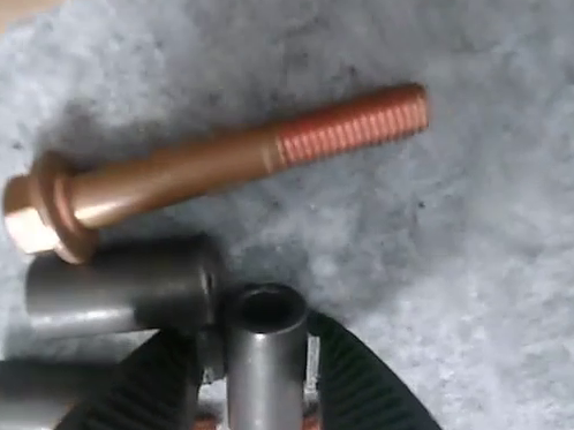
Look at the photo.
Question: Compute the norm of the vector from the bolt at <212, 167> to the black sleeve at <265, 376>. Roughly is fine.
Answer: 4 centimeters

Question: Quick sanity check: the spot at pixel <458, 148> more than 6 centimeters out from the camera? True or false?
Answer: True

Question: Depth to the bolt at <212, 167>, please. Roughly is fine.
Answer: 9 centimeters

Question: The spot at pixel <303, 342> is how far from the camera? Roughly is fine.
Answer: 11 centimeters

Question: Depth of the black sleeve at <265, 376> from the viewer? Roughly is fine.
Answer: 10 centimeters

